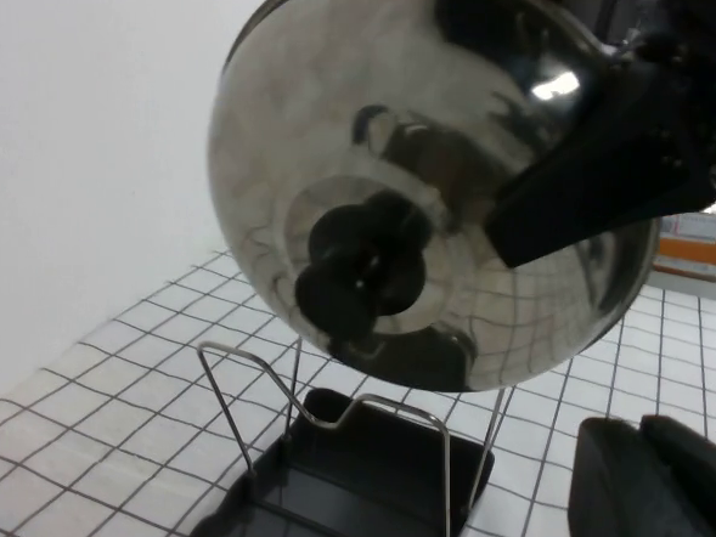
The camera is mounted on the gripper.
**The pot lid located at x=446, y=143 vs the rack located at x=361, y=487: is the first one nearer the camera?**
Yes.

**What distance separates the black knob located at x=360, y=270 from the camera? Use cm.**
About 26.2 centimetres.

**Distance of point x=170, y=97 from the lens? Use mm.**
About 728 millimetres.

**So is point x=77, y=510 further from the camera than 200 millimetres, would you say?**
Yes.

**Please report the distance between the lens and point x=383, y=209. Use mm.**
About 262 millimetres.

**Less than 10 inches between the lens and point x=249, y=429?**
No.

